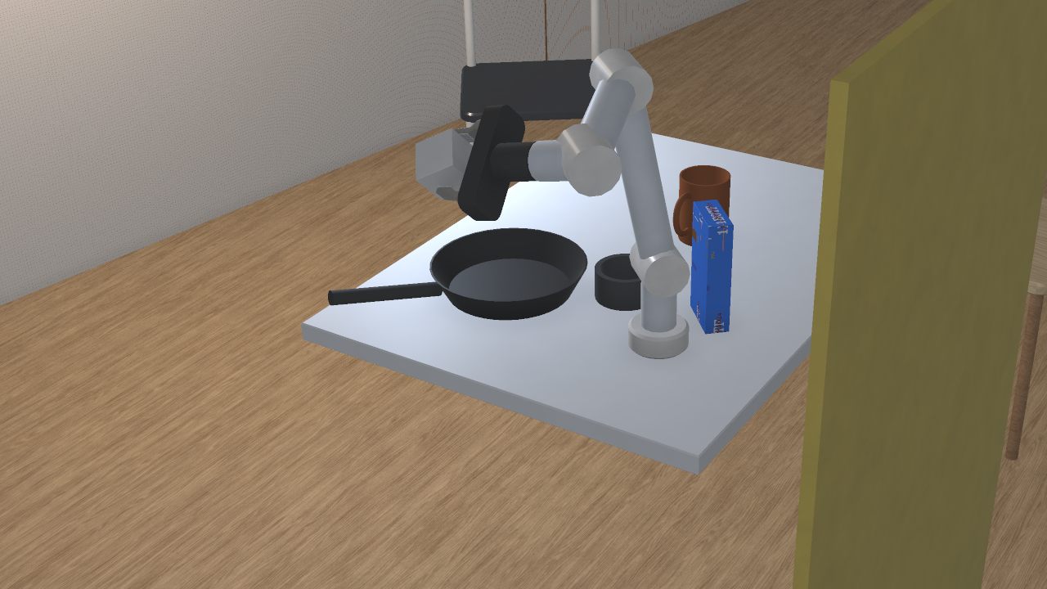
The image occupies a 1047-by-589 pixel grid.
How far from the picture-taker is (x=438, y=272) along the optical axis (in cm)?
219.1

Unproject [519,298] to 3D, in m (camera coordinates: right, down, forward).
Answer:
(-0.007, 0.006, 2.167)

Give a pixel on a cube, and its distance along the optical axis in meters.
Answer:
(442, 160), 1.810 meters

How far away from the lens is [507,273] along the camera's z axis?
2237 mm

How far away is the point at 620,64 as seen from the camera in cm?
180.2

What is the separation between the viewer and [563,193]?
2498mm

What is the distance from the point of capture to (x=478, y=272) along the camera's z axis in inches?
88.38

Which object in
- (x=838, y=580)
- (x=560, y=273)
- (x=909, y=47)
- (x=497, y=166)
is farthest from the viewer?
(x=560, y=273)

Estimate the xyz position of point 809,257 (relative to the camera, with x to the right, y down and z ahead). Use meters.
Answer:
(0.449, -0.059, 2.261)

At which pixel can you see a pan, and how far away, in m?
(492,275), 2.234 m

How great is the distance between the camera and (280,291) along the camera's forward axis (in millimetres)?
4122

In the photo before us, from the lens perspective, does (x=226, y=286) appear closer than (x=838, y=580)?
No

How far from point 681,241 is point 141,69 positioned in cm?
238.9

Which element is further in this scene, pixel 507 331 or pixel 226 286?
pixel 226 286

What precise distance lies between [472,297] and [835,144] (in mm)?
731

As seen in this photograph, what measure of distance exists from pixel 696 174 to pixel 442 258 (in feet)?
1.44

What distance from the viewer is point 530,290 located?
2.19 meters

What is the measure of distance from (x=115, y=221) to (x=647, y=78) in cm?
284.2

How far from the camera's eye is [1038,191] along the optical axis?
232.2cm
